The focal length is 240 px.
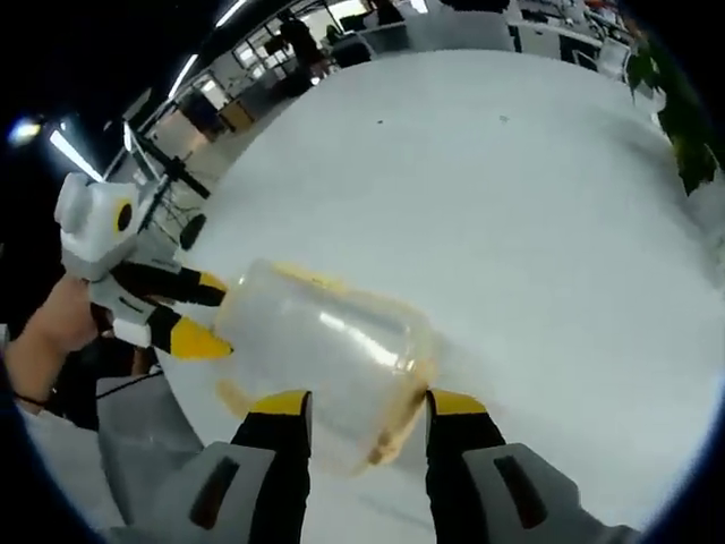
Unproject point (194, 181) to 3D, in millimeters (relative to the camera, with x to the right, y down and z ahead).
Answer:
(-650, -371, 689)

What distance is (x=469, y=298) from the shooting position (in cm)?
18.8

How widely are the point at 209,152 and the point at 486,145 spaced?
229.40 inches

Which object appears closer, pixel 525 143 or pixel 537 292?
pixel 537 292

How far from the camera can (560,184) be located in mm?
190

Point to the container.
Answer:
[329, 357]

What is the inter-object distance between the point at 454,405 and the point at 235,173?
71.4cm

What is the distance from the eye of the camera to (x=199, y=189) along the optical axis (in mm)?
720

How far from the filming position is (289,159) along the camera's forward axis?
43.7 centimetres

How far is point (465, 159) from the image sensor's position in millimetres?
256

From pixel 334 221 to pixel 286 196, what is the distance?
0.14 metres

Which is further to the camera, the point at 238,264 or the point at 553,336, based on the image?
the point at 238,264

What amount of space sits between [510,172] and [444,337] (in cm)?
20.4

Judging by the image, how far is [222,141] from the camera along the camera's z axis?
4.01 metres

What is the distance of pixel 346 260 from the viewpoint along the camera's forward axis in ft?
0.84

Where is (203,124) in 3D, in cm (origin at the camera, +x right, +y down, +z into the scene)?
(-371.0, -356.4, 369.5)

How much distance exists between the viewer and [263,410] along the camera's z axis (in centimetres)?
8.1
